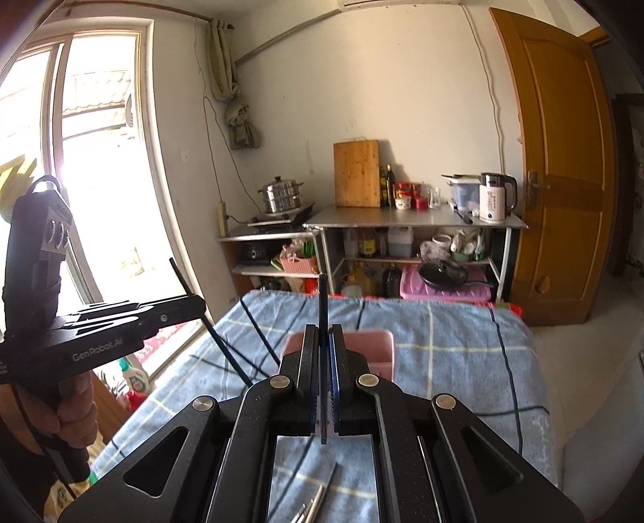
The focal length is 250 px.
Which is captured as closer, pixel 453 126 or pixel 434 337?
pixel 434 337

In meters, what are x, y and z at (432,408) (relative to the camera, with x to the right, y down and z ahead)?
(0.035, 0.043, 0.063)

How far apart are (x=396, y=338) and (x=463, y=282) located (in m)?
0.96

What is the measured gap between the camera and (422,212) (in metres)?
1.31

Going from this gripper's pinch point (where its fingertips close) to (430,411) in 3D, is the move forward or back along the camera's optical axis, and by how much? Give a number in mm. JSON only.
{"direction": "back", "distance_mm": 65}

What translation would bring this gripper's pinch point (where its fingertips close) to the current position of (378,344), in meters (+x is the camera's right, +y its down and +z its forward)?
(0.081, 0.070, 0.208)

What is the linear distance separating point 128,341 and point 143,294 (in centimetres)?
339.9

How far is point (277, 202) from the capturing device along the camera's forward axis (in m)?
1.50

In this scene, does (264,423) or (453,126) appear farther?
(453,126)

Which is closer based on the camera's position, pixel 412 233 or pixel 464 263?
pixel 464 263

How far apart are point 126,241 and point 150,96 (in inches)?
121.05

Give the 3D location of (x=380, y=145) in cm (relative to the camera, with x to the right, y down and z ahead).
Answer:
(39.1, -81.1, 143.3)

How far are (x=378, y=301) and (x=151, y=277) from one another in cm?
370.5

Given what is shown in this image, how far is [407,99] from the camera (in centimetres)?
122.1

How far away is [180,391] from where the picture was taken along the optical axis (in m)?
0.43

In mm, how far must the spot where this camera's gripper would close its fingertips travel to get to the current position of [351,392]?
55

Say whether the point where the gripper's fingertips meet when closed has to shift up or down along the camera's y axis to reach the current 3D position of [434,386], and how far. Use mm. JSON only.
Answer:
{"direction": "down", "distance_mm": 166}

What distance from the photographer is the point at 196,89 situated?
1.18 metres

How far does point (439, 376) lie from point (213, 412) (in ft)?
1.41

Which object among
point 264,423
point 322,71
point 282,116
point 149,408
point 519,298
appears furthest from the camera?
point 282,116

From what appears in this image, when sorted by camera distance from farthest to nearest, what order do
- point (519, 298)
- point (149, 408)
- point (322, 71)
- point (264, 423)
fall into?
1. point (322, 71)
2. point (519, 298)
3. point (149, 408)
4. point (264, 423)

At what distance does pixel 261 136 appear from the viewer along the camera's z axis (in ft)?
5.48

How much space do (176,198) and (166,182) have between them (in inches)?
4.69

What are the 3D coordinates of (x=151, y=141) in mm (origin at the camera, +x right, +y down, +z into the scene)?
(-1014, -777, 1080)

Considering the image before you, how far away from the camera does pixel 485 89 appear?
38.17 inches

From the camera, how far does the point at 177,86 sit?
1.04 m

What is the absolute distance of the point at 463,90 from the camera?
3.419 ft
